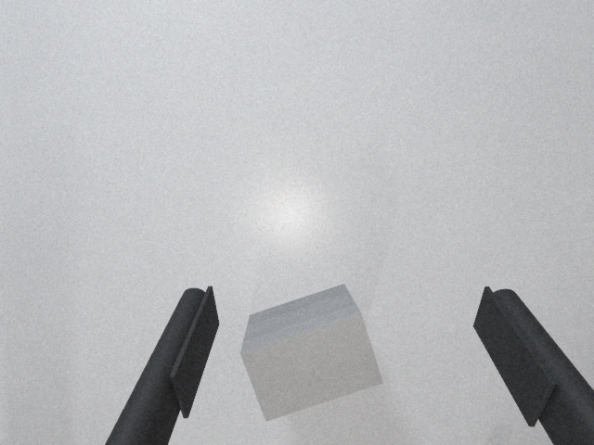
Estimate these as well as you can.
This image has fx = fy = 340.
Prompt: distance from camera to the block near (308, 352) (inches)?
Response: 8.3 in

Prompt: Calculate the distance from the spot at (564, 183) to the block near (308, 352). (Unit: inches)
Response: 9.4 in

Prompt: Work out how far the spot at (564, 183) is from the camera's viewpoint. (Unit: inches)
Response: 10.4 in

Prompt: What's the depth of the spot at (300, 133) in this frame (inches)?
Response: 9.9 in

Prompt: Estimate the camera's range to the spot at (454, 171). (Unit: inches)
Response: 10.2 in

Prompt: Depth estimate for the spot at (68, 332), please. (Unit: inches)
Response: 10.4 in

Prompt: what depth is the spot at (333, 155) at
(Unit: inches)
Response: 10.0 in

